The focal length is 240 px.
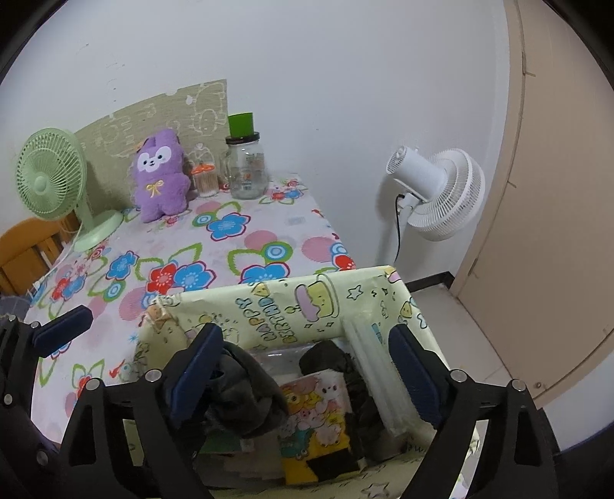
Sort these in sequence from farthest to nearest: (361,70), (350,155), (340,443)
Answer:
(350,155)
(361,70)
(340,443)

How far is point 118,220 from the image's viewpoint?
1.503 ft

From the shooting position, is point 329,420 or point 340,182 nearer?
point 329,420

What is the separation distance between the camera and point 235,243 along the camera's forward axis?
37.0 centimetres

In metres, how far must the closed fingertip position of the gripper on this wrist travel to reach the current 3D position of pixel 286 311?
0.054

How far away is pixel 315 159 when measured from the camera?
2.009ft

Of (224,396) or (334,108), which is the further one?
(334,108)

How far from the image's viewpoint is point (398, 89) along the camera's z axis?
511 mm

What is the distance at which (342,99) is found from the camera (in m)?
0.515

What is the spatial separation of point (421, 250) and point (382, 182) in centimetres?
44.1

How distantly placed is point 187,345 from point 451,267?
1.327 metres

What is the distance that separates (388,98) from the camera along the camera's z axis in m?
0.526

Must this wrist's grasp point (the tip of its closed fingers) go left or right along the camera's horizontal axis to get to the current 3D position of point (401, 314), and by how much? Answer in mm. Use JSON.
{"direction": "right", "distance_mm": 68}

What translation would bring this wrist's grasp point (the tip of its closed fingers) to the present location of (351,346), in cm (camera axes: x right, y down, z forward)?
(3.7, 3.1, 5.3)

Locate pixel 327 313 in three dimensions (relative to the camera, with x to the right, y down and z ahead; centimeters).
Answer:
(1.8, 4.1, 18.9)

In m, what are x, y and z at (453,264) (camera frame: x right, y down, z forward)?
(0.814, 0.006, 1.121)

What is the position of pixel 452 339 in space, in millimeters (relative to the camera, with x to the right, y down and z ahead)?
(738, 384, 973)

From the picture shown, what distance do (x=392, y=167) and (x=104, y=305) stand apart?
699 mm

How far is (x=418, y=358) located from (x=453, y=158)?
2.137ft

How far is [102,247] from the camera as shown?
1.275 ft

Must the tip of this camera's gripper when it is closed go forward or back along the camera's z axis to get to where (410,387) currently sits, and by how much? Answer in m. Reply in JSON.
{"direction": "back", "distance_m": 0.049}

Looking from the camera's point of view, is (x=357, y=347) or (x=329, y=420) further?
(x=357, y=347)

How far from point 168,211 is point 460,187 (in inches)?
26.99

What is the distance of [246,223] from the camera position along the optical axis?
1.366 ft

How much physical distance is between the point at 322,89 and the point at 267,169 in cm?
26.7

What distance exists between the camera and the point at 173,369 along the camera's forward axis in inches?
2.87

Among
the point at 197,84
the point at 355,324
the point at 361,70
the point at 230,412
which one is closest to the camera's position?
the point at 230,412
